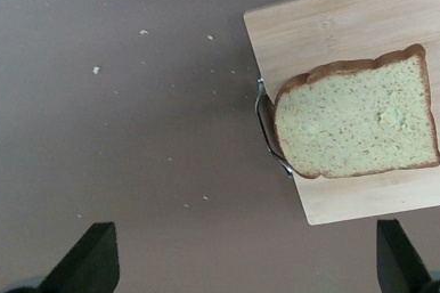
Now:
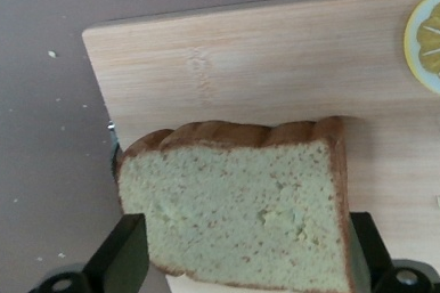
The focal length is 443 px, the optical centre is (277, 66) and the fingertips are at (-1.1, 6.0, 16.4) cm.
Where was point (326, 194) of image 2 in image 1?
[419, 92]
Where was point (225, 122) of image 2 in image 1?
[344, 60]
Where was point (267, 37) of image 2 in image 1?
out of view
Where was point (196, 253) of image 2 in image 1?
[330, 156]
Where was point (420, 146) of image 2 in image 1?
out of view
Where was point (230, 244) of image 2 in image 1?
[355, 143]
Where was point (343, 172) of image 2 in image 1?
[428, 76]
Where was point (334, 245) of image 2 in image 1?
[425, 128]
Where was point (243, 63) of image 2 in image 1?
[356, 18]
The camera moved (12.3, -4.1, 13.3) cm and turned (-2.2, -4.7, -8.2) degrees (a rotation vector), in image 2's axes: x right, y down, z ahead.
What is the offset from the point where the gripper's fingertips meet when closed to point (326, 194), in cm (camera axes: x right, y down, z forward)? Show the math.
Same point in image 1: (419, 92)
Lens distortion: small
Corrected for the turn = (419, 92) rotated by (2.2, 4.7, 8.2) degrees = (456, 99)
Shift in x = 456 - 326 = 130 px
Pixels from centre = 456 - 277 = 179 px
Depth = (focal length * move right - pixels from centre * move ahead) / shift = (443 * 12.3 - 179 * 13.3) / 130 = (5448.9 - 2380.7) / 130 = 3068.2 / 130 = 23.6 cm
Right of the camera = (x - centre x) * depth / focal length = (326 - 277) * 23.6 / 443 = 2.6 cm
Down from the camera = (y - centre y) * depth / focal length = (194 - 66) * 23.6 / 443 = 6.8 cm
Offset = (right, down, depth) - fingertips = (2.6, 6.8, 23.6) - (-1.1, 6.0, 16.4) = (3.7, 0.8, 7.2) cm
Between the fingers? no
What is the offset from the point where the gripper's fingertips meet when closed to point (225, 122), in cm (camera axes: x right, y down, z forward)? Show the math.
Same point in image 1: (344, 60)
Lens distortion: small
Corrected for the turn = (344, 60) rotated by (2.2, 4.7, 8.2) degrees = (383, 55)
Shift in x = 383 - 225 = 158 px
Pixels from centre = 383 - 277 = 106 px
Depth = (focal length * move right - pixels from centre * move ahead) / shift = (443 * 12.3 - 106 * 13.3) / 158 = (5448.9 - 1409.8) / 158 = 4039.1 / 158 = 25.6 cm
Right of the camera = (x - centre x) * depth / focal length = (225 - 277) * 25.6 / 443 = -3.0 cm
Down from the camera = (y - centre y) * depth / focal length = (122 - 66) * 25.6 / 443 = 3.2 cm
Offset = (right, down, depth) - fingertips = (-3.0, 3.2, 25.6) - (-1.1, 6.0, 16.4) = (-1.9, -2.8, 9.2) cm
Between the fingers? no
